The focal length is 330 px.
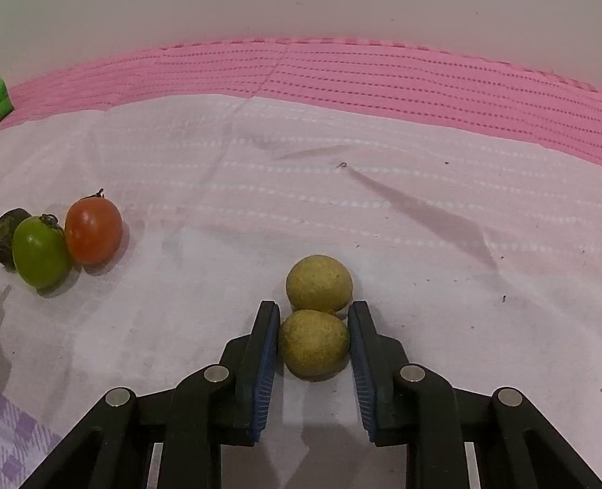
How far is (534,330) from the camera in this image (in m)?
0.114

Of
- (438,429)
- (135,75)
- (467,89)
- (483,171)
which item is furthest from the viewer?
(135,75)

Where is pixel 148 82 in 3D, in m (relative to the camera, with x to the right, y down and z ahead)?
(-0.153, -0.158, 0.273)

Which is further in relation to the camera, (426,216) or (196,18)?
(196,18)

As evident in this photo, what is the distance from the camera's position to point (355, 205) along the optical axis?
0.519 feet

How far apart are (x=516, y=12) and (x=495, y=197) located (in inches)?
10.22

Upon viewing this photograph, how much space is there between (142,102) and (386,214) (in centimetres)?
22.5

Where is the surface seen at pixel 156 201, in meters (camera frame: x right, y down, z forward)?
(-0.079, -0.023, 0.168)

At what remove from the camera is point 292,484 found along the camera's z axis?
89 millimetres

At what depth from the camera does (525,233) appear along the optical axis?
0.145 m

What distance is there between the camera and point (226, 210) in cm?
16.0

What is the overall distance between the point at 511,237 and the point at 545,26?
299 mm

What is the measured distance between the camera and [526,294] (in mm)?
124

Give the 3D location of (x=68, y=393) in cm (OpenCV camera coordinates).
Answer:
(-10.1, 6.6, 10.5)

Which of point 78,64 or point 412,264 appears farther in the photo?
point 78,64

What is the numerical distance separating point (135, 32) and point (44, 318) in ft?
1.202

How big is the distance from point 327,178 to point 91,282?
0.134 metres

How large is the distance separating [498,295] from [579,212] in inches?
4.08

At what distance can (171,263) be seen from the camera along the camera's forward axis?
0.468 feet

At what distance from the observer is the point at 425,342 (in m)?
0.117

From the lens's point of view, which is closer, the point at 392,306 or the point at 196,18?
the point at 392,306

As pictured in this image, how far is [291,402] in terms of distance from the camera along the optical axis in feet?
0.349

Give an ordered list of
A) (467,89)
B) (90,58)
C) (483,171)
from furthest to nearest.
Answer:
(90,58) > (467,89) > (483,171)
